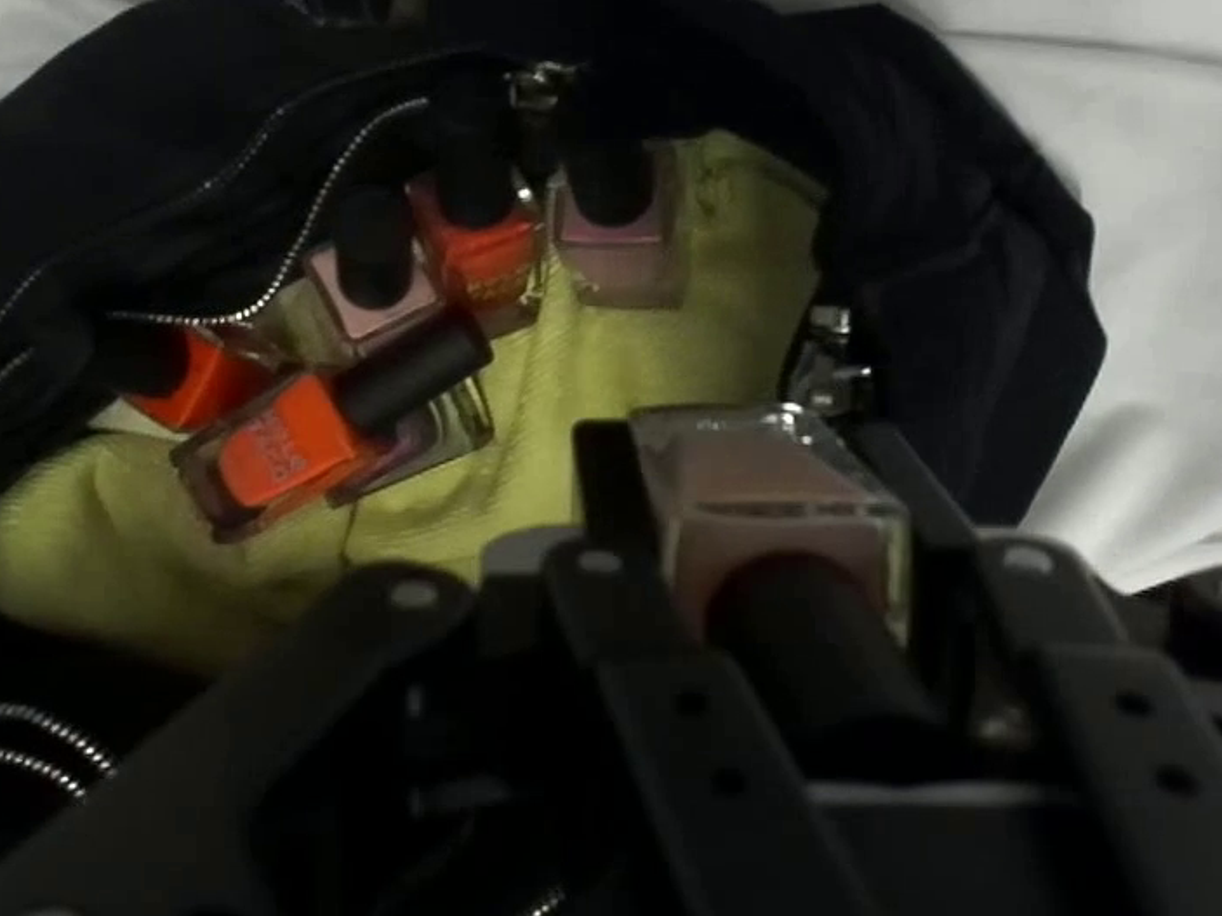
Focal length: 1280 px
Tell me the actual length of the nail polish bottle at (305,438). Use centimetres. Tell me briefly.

7.7 cm.

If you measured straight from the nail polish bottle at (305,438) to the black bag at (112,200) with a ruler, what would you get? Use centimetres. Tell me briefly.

Looks like 6.8 cm.

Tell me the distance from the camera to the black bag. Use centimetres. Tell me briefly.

It's 26.4 cm away.

